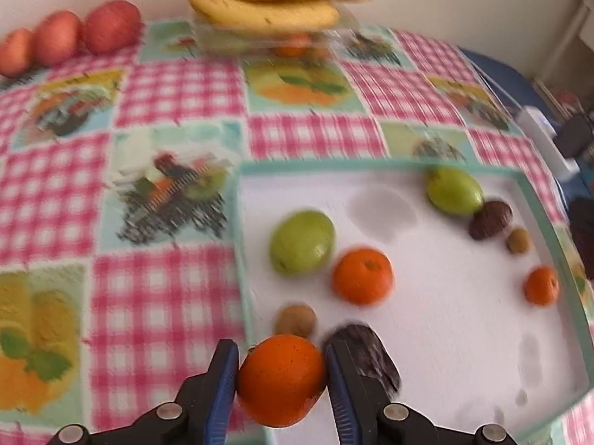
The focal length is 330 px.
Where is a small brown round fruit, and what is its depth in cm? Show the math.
Position in the image: (298, 320)
Endpoints: (276, 316), (316, 322)
Span in the image = √((316 - 276)² + (322 - 316)²) = 40 px
Real span ≈ 2.3 cm
Depth = focal length × real span / span in the image = 330 × 2.3 / 40 = 19.0 cm
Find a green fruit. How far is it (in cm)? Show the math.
Position in the image: (300, 247)
Endpoints: (269, 245), (334, 238)
Span in the image = √((334 - 269)² + (245 - 238)²) = 65 px
Real span ≈ 4.0 cm
Depth = focal length × real span / span in the image = 330 × 4.0 / 65 = 20.3 cm
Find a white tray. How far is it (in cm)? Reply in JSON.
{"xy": [478, 357], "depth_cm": 20.9}
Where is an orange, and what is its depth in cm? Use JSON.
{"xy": [282, 374], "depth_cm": 10.4}
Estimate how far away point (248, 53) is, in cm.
31.8
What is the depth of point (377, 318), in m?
0.214
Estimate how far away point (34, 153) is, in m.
0.242
